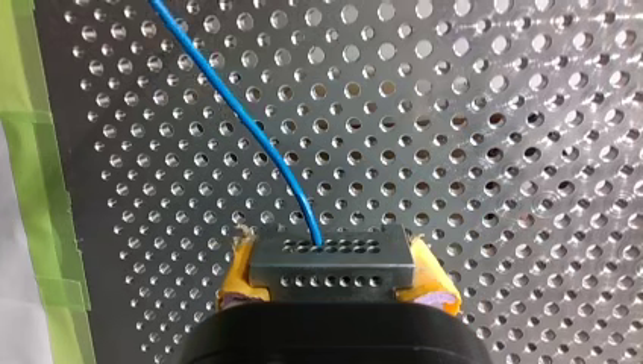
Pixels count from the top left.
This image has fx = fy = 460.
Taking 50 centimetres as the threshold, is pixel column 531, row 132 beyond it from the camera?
No
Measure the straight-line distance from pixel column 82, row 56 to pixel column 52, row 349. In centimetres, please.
About 24.3 centimetres
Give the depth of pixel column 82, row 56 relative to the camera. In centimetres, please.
About 28.5 centimetres
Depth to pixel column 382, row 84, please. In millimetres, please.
About 261 millimetres
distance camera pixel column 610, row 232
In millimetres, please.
About 268 millimetres
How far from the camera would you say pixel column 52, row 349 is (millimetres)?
About 376 millimetres
